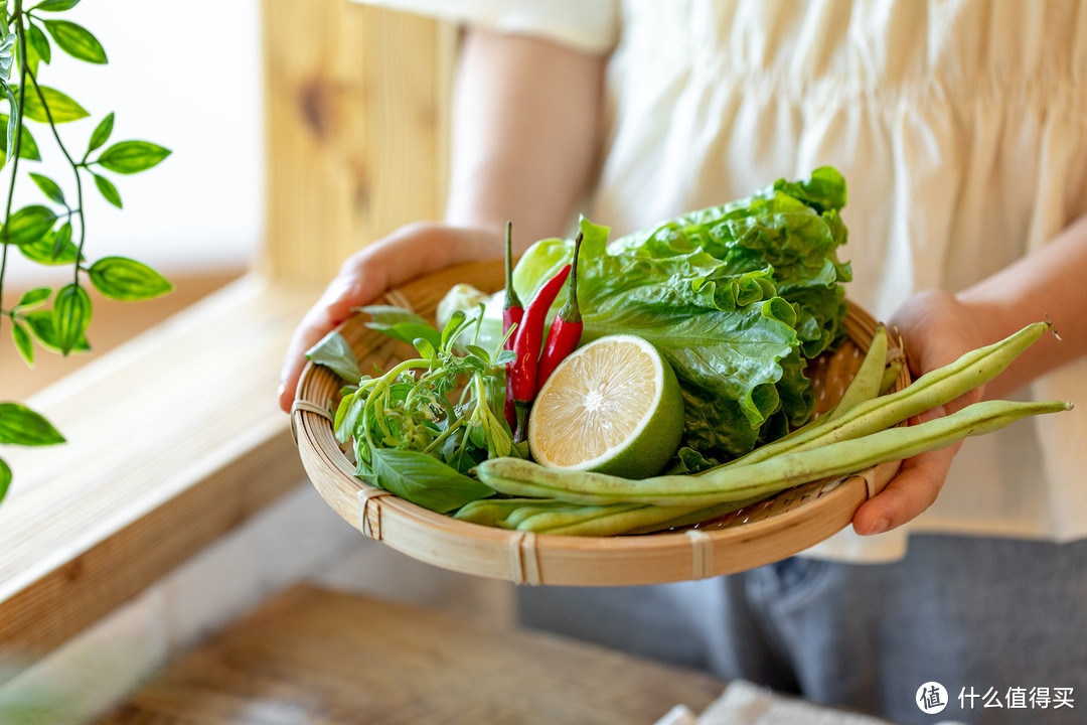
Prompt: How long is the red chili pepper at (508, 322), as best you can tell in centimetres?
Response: 9.6 centimetres

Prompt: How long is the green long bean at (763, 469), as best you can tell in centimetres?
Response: 23.5 centimetres

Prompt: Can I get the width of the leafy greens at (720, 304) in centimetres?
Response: 11.8 centimetres

